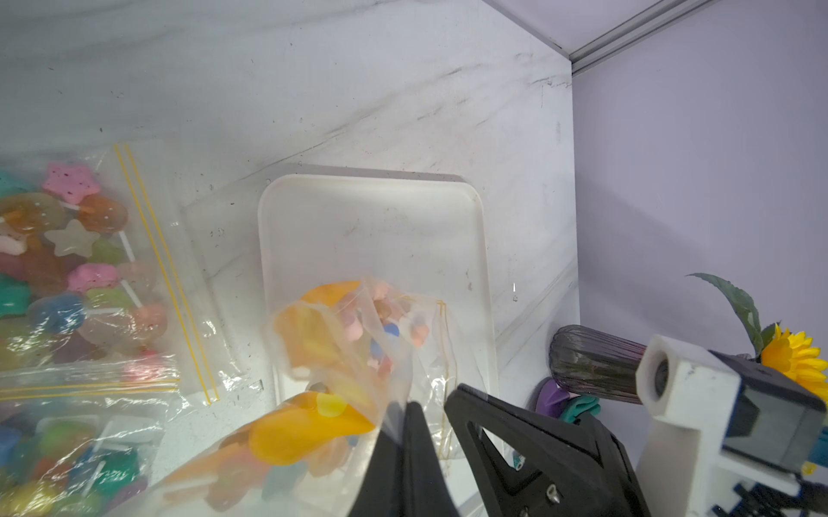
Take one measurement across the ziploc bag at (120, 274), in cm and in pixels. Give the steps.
Real size ≈ 13.3 cm
Edges: (120, 144), (120, 359)
Size in pixels = 359 - 144 = 215 px
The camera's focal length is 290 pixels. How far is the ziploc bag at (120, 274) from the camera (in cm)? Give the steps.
Depth = focal length · real size / size in pixels = 290 · 13.3 / 215 = 17.9 cm
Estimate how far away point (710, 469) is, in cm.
11.9
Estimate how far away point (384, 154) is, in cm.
31.4
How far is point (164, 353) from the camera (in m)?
0.201
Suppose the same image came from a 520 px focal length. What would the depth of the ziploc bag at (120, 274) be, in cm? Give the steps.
Depth = focal length · real size / size in pixels = 520 · 13.3 / 215 = 32.2 cm
